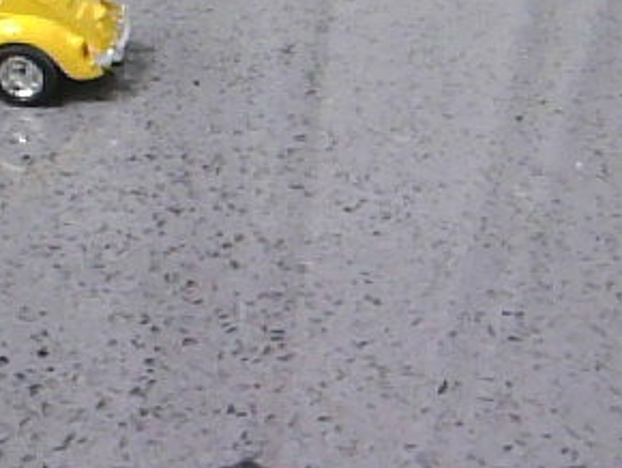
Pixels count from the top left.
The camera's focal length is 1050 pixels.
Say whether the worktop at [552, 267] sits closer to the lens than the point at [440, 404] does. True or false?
False.

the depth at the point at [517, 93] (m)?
0.314 meters.

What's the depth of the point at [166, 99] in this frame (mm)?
291 millimeters.

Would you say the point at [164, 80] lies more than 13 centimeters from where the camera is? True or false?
True.

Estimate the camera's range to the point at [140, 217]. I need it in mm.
242 millimeters.

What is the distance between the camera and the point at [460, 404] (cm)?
20.0 centimeters.

